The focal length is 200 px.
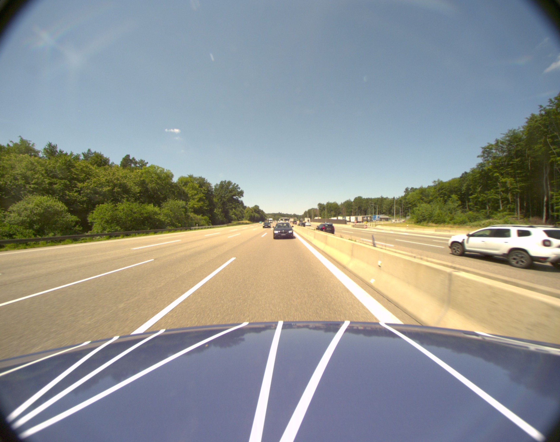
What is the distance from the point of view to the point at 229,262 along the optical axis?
26.9ft

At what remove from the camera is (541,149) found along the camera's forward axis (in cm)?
4436

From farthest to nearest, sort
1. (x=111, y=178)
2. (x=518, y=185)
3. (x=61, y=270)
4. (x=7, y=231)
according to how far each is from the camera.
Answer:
(x=518, y=185) > (x=111, y=178) > (x=7, y=231) > (x=61, y=270)

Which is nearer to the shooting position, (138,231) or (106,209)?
(138,231)

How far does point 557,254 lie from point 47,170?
176 feet

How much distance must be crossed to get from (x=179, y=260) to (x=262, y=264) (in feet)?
13.4

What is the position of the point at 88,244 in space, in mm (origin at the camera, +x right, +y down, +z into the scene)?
(-17778, 1967, 18167)

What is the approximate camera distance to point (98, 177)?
3602 cm

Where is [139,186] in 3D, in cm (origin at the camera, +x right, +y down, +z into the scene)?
(-3558, -931, 4946)

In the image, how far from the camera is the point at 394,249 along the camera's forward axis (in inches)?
509

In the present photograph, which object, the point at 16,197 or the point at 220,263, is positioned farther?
the point at 16,197

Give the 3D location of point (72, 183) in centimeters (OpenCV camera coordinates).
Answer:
(-3646, -693, 3435)

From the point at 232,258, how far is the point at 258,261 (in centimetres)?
161

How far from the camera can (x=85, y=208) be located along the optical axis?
3298cm

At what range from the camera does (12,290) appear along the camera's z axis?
5384 mm

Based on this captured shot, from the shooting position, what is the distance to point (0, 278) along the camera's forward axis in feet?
21.7

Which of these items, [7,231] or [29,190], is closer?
[7,231]

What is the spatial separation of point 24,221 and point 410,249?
113ft

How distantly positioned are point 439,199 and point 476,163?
25753 mm

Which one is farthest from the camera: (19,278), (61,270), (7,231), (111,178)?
(111,178)

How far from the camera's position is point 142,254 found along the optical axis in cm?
1104

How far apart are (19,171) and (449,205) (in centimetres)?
9732

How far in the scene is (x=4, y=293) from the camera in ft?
16.7
